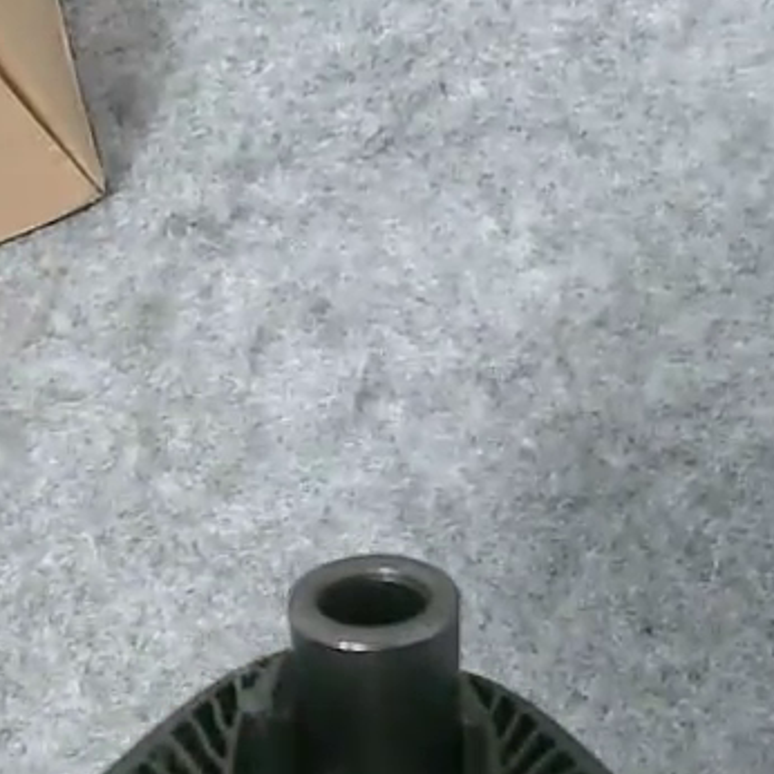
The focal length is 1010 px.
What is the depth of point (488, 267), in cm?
24.0
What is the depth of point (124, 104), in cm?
27.1
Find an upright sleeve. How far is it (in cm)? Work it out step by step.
Position in the image: (374, 772)
Edge pixels: (296, 724), (459, 720)
Span in pixels = √((459 - 296)² + (724 - 720)²) = 163 px
Physical span ≈ 2.0 cm
Distance = focal length × physical span / span in pixels = 1010 × 2.0 / 163 = 12.4 cm
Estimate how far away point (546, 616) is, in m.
0.216
